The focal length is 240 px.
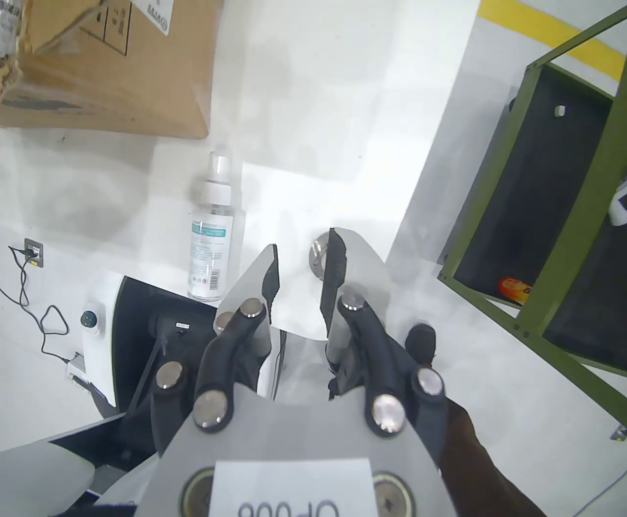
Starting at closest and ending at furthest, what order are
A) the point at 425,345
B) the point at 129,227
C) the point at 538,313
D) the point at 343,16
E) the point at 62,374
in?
the point at 343,16 → the point at 129,227 → the point at 538,313 → the point at 425,345 → the point at 62,374

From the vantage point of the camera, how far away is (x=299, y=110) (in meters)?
0.22

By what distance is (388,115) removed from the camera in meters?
0.21

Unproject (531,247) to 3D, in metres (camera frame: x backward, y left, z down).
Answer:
(-0.675, -0.689, 0.005)

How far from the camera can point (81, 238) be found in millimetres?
273

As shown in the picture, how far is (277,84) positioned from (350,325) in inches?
8.98

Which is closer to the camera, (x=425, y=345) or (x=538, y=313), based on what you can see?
(x=538, y=313)

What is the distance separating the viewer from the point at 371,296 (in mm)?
92

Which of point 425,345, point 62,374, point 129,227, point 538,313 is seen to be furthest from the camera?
point 62,374

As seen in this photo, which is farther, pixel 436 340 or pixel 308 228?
pixel 436 340

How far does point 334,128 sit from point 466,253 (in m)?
0.67

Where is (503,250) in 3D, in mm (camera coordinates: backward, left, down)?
(-682, -600, 13)

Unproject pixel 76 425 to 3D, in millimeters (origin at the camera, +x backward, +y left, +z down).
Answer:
(-1100, 1207, 941)

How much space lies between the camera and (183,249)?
0.26 m

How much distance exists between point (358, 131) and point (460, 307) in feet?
3.00

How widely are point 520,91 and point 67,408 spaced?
230.0 cm

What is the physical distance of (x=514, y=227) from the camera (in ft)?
2.18

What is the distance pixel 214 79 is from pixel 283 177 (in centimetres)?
11.5

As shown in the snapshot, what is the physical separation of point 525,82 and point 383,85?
0.75 meters

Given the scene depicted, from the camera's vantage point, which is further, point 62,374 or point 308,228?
point 62,374

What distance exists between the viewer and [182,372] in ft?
0.23

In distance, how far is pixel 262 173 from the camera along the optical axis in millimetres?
235

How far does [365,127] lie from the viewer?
0.22m
